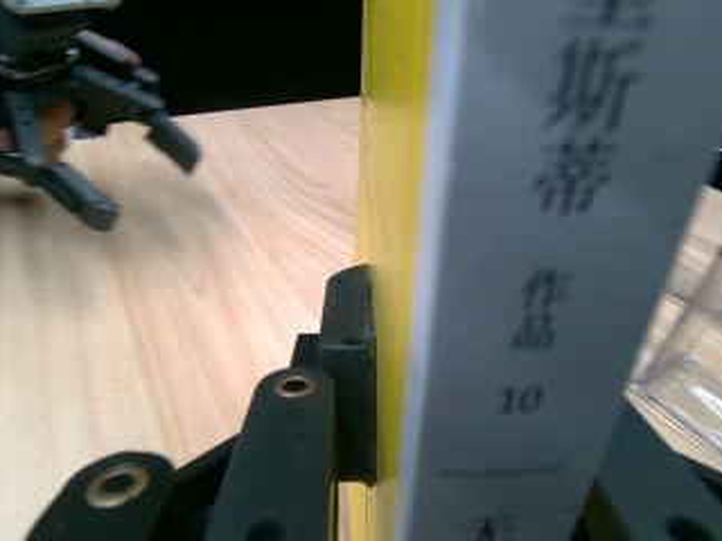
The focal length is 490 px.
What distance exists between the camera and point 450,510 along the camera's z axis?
0.05 metres

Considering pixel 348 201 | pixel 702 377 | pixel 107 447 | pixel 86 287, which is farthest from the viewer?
pixel 348 201

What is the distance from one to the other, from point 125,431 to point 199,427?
0.03 meters

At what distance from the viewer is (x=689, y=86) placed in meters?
0.03

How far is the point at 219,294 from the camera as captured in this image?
0.960 ft

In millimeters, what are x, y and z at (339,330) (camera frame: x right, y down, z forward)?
(-4, 10, 83)

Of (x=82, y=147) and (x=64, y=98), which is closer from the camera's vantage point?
(x=64, y=98)

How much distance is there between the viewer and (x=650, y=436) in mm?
61

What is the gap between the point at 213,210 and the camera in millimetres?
374

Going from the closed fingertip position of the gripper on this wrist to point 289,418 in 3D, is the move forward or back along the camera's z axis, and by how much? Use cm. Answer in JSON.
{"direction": "back", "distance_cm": 4.8}

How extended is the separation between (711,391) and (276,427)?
274 mm

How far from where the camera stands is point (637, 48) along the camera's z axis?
0.03 meters

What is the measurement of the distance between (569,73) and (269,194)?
380 mm

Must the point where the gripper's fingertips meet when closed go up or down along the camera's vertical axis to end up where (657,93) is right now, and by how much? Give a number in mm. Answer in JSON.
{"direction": "up", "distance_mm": 18}

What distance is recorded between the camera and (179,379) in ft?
0.78

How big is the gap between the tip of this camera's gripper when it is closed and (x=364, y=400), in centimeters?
3.7

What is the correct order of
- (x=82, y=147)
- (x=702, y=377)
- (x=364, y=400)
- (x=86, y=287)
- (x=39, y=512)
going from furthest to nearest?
(x=82, y=147) → (x=86, y=287) → (x=702, y=377) → (x=39, y=512) → (x=364, y=400)

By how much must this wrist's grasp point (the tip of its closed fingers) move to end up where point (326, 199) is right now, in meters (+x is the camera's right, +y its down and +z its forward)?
(-0.038, -0.064, 0.287)

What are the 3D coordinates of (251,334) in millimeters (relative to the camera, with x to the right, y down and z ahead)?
(-59, 35, 267)

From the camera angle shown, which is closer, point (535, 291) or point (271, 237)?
point (535, 291)

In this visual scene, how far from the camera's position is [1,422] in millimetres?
214

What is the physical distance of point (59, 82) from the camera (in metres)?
0.29

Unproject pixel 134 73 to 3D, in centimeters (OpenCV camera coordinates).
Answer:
(-15.1, -13.2, 32.7)

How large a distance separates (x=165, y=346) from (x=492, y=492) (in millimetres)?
236

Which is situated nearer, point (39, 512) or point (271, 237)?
point (39, 512)

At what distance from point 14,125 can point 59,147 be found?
0.172 feet
